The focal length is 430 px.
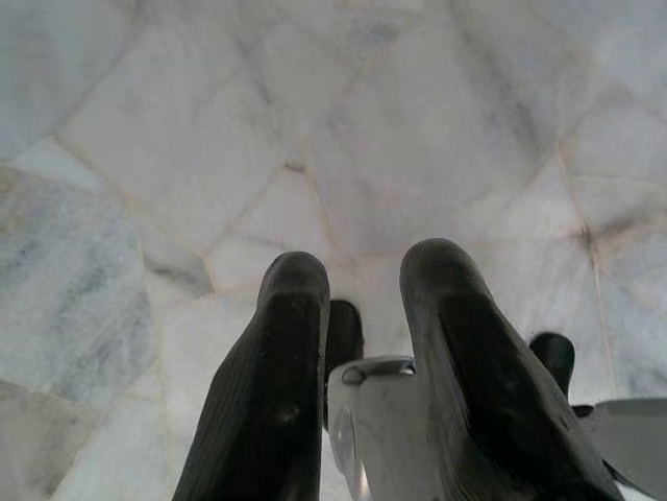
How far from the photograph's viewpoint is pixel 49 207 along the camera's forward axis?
2.145 ft

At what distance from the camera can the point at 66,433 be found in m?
0.641

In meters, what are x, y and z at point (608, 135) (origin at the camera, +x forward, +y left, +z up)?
(0.653, -0.418, 0.179)

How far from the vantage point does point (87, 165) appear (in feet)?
2.152

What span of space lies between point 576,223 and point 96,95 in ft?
2.539

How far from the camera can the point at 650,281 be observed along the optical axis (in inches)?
25.29

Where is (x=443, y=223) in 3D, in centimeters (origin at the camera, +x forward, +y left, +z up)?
(64.7, -16.0, 4.1)

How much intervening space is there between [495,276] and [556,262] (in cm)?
9.5

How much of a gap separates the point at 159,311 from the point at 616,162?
74.0 cm

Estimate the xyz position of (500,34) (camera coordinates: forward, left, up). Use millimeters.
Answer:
(660, -254, 338)

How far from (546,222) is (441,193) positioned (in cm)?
16.7

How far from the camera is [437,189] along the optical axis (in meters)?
0.649

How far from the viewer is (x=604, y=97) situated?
656 mm

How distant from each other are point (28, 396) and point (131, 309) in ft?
0.658

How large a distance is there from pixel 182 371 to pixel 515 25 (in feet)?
2.439

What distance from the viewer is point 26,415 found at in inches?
25.06

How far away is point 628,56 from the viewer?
2.164ft

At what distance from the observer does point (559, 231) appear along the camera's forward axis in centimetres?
64.6
